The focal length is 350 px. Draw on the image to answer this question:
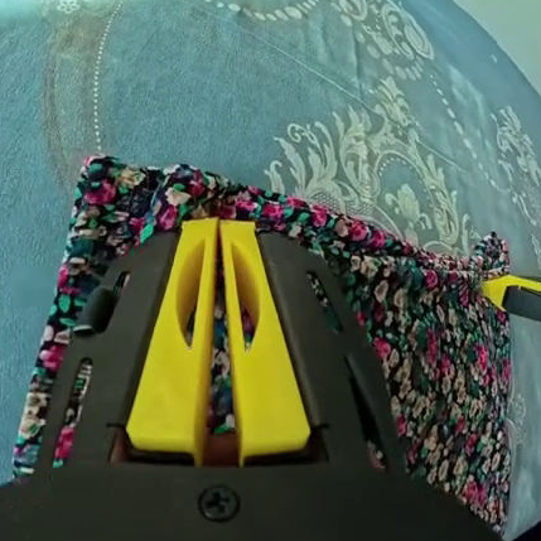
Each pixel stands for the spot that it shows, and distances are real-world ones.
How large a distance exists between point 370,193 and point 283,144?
3.41 inches

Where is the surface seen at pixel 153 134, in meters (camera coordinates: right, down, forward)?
(-0.075, -0.088, 0.210)

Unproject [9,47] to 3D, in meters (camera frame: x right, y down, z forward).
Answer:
(-0.177, -0.153, 0.170)

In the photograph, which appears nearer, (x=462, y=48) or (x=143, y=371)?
(x=143, y=371)

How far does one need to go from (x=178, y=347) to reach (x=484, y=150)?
523mm

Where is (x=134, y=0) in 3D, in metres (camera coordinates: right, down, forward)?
(-0.108, -0.225, 0.228)

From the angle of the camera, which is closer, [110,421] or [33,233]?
[110,421]

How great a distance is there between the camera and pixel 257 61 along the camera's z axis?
26.9 centimetres

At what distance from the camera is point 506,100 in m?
0.56

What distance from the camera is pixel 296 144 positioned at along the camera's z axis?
0.864ft

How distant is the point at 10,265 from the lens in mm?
154

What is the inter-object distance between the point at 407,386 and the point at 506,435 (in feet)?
0.69

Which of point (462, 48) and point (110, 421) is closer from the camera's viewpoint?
point (110, 421)

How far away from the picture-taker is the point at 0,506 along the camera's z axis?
4.1 cm

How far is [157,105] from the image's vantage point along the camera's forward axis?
216mm

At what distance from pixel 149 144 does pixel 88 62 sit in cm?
8.1

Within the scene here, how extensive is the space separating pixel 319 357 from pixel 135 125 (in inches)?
7.68

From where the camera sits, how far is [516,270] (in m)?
0.41

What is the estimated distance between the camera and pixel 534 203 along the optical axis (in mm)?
504

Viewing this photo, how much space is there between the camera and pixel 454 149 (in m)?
0.39

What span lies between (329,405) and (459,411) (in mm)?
251

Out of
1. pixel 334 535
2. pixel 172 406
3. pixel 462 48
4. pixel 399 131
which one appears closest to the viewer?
pixel 334 535

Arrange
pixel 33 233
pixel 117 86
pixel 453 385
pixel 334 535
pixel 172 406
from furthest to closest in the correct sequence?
pixel 453 385
pixel 117 86
pixel 33 233
pixel 172 406
pixel 334 535
